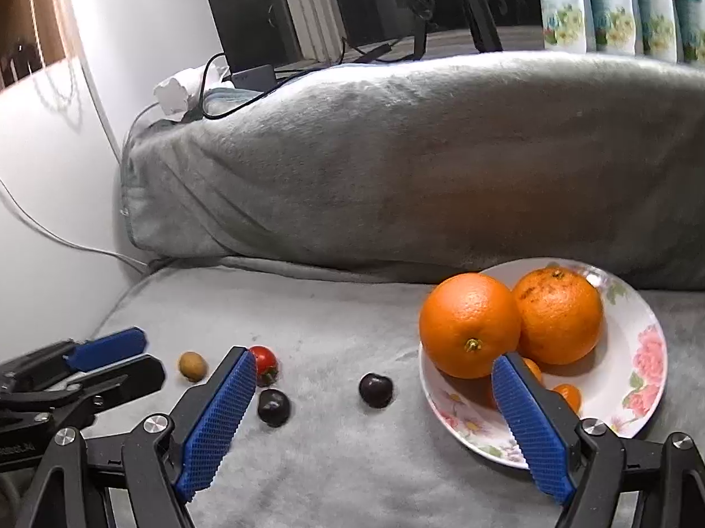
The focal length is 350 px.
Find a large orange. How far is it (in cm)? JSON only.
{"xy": [471, 315], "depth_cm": 17.9}
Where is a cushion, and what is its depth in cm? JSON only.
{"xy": [348, 517], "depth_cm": 17.2}
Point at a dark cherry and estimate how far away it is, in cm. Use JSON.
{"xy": [376, 389], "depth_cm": 23.4}
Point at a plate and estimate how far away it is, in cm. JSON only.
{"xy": [622, 379], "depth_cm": 18.1}
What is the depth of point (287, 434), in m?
0.23
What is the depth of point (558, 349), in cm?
19.5
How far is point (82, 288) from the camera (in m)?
0.39
